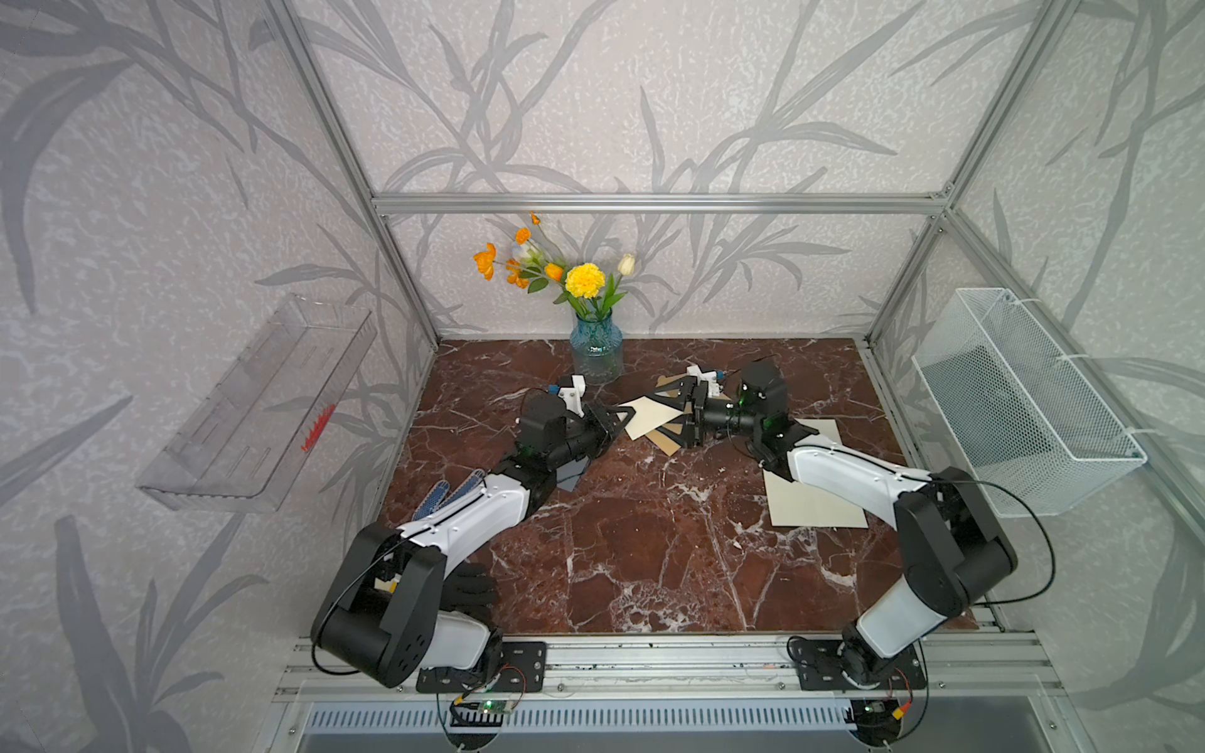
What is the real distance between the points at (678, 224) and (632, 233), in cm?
10.5
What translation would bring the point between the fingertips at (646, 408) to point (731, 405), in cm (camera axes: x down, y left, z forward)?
-1.0, -13.4, -5.2
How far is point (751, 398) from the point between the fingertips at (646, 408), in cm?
18.8
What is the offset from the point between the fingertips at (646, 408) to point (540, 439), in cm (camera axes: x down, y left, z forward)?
3.3, 15.4, -14.3
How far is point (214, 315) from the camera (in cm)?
62.7
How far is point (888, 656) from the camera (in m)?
0.621
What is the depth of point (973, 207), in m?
0.922
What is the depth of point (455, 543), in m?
0.489
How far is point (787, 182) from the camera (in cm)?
95.3
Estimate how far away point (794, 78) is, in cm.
81.0
